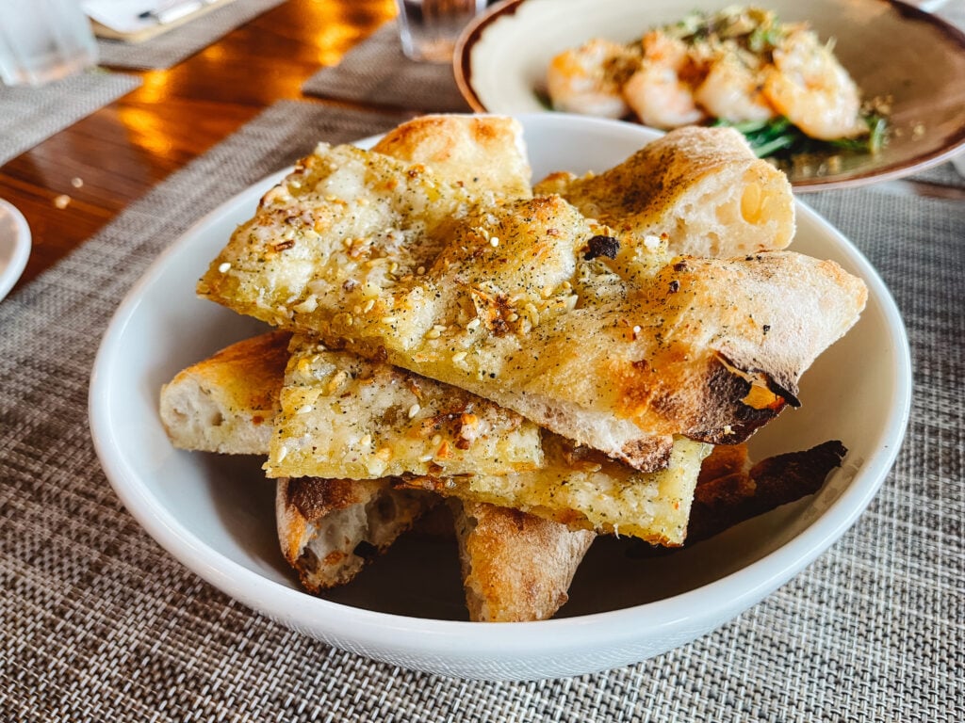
Quick check: width of the white bowl seen at 427,570? Answer in a sentence.
It's about 0.181 m across.
Straight-line distance, the shrimp seen at 813,88 to the white bowl seen at 427,570? Answer in a sentence.
I get 0.273 m.
Depth reading at the white bowl seen at 427,570? Answer in a sentence.
The depth is 0.260 m.
